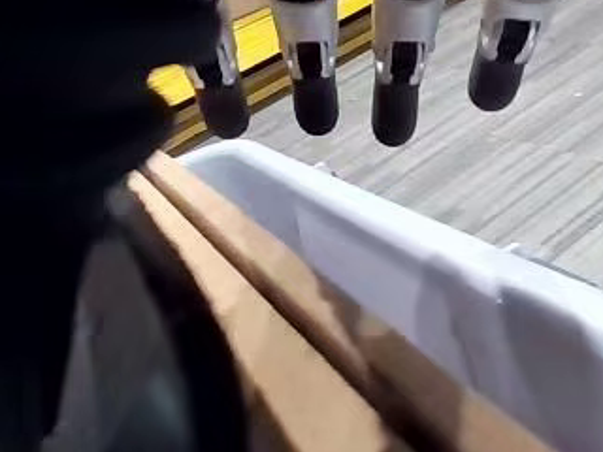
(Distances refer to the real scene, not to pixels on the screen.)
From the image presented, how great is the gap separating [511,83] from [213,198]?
3.65 inches

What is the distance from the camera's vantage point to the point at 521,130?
1.178m

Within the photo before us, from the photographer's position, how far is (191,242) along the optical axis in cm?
15.9

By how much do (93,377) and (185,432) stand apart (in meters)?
0.020

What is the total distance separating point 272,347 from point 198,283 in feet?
0.100

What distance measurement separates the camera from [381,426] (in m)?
0.103

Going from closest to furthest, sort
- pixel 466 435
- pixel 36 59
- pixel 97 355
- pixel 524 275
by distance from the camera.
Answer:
pixel 36 59, pixel 466 435, pixel 97 355, pixel 524 275

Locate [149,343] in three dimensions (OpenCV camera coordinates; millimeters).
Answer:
(-31, 24, 124)

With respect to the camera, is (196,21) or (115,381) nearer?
(196,21)

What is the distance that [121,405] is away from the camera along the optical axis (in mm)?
112

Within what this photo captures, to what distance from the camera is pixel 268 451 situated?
4.09 inches

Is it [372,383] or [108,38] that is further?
[372,383]

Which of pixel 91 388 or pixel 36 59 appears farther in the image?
pixel 91 388

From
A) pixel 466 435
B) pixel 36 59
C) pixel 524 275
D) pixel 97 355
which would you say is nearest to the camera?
pixel 36 59

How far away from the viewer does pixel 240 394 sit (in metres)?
0.113

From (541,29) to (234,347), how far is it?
9.8 centimetres

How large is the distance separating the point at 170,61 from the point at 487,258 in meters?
0.133

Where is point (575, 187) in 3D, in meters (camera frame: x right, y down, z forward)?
(0.455, -0.065, 0.980)

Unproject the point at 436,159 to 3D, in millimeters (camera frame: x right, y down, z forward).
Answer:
(273, -136, 1197)

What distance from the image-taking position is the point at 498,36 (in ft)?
0.445

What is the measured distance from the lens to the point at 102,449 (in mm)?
103

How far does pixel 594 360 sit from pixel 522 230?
0.850 m

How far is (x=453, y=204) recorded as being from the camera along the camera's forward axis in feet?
3.462
